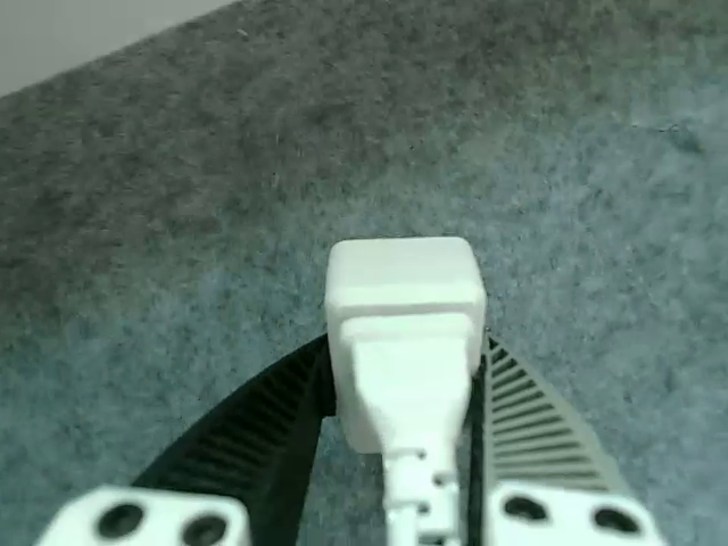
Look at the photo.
- Okay, the point at (645,29) versus the point at (238,410): which one's closer to the camera?
- It's the point at (238,410).
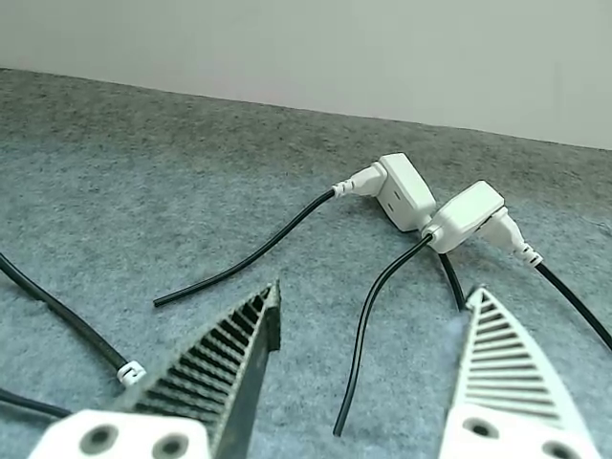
- Okay, the point at (12,40) versus the point at (387,251): which one's closer to the camera?
- It's the point at (387,251).
